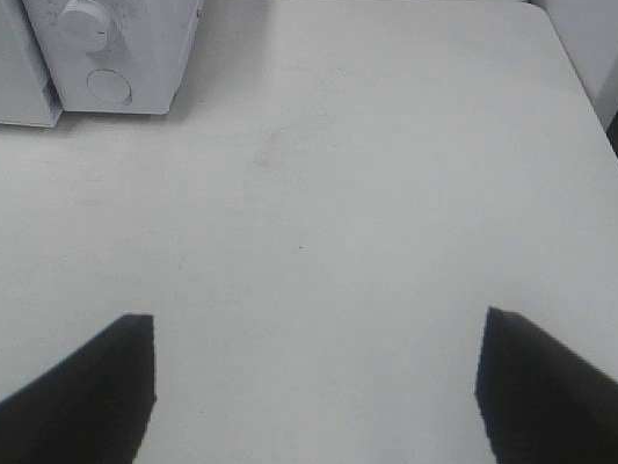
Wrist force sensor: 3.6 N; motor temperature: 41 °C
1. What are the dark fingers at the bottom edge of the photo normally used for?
Gripping and holding objects
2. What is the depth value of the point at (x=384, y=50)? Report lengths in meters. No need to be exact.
0.62 meters
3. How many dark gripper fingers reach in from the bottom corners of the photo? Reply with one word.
Two
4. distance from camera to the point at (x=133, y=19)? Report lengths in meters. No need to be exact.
0.45 meters
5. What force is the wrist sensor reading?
The wrist force sensor reads 3.6 N.
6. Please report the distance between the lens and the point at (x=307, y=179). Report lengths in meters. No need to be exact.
0.50 meters
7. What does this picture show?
It shows a mostly empty pale grey surface, with part of a grey object with a round knob-like feature at the top left and two dark shapes at the bottom corners that are probably the gripper's fingers.
